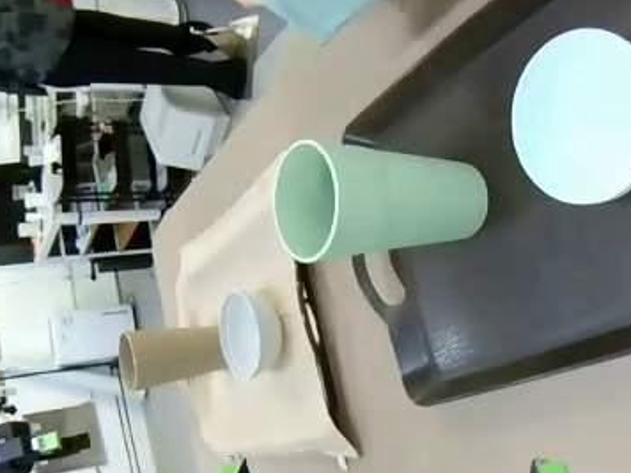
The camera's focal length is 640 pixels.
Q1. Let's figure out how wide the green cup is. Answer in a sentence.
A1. The green cup is roughly 7.0cm across.

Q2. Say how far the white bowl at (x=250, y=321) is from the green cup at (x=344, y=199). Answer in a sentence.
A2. Measured point to point, the white bowl at (x=250, y=321) and the green cup at (x=344, y=199) are 40.1cm apart.

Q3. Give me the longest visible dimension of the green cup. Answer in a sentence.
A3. Physically, the green cup is about 17.2cm in length.

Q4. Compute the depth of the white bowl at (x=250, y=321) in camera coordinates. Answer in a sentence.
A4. The white bowl at (x=250, y=321) lies at roughly 78.7cm from the camera.

